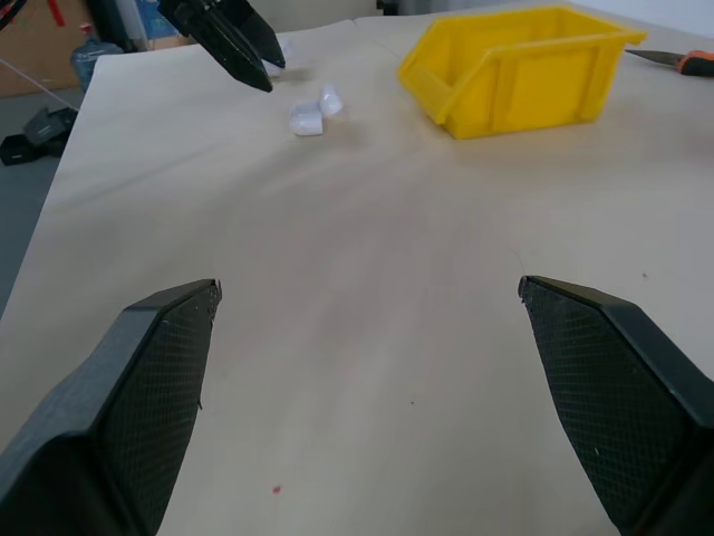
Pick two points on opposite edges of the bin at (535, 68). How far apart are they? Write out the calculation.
True span ~ 19.0 cm
Opposite edges: (401, 83), (620, 60)
Span in the image = sqrt((620 - 401)**2 + (83 - 60)**2) = 220 px
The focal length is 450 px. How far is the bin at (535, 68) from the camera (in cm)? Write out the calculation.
Distance = focal length * true span / span in the image = 450 * 19.0 / 220 = 38.9 cm
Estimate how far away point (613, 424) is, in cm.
7.0
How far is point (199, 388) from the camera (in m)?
0.09
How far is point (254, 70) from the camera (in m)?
0.40
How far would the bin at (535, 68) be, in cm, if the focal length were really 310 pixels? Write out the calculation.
Distance = focal length * true span / span in the image = 310 * 19.0 / 220 = 26.8 cm
